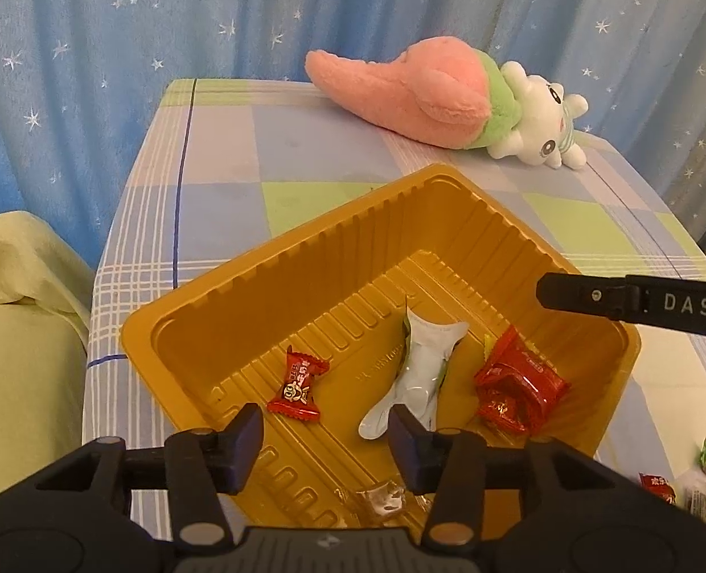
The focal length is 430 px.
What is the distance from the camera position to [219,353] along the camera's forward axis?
0.232m

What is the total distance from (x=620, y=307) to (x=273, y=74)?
0.605m

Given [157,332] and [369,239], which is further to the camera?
[369,239]

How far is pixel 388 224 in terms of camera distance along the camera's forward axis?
29.9 cm

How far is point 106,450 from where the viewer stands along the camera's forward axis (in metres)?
0.080

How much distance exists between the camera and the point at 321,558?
0.174 feet

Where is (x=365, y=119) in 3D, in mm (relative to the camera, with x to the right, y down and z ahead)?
(17, -204, 490)

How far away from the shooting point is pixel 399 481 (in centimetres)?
22.4

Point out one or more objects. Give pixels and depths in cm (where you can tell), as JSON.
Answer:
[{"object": "small red candy", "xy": [298, 387], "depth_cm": 23.6}, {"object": "gold plastic tray", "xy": [202, 313], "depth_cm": 20.9}, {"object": "checked tablecloth", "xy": [224, 143], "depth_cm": 41.5}, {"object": "white sachet", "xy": [422, 369], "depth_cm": 25.1}, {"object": "crumpled red wrapper", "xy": [518, 384], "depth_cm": 25.2}, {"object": "clear wrapper", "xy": [385, 498]}]

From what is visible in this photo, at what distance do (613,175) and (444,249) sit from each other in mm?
472

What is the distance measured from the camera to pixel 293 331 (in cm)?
27.6

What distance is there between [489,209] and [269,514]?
10.26 inches

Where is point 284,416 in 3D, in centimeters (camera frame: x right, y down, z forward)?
(-4.0, 7.6, 23.9)

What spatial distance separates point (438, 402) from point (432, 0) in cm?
58.0

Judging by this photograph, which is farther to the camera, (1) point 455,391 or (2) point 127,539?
(1) point 455,391

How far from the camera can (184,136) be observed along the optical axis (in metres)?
0.413

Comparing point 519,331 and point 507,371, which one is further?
point 519,331

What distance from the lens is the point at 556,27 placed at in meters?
0.615
